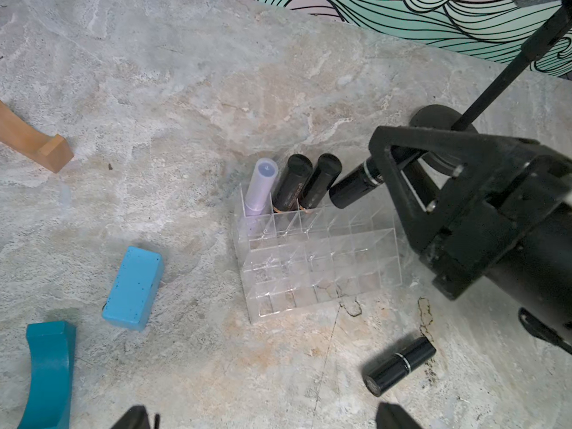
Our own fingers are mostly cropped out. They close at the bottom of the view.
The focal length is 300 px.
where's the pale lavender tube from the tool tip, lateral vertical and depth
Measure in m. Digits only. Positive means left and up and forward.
(-0.001, 0.040, 0.155)
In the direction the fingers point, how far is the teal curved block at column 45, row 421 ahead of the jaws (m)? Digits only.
0.066
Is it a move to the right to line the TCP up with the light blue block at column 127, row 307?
no
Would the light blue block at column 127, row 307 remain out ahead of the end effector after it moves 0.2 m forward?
no
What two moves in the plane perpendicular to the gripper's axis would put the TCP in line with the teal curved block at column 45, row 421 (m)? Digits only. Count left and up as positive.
(0.146, -0.095)
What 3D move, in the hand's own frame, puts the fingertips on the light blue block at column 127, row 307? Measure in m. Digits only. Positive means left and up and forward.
(0.105, -0.050, 0.122)
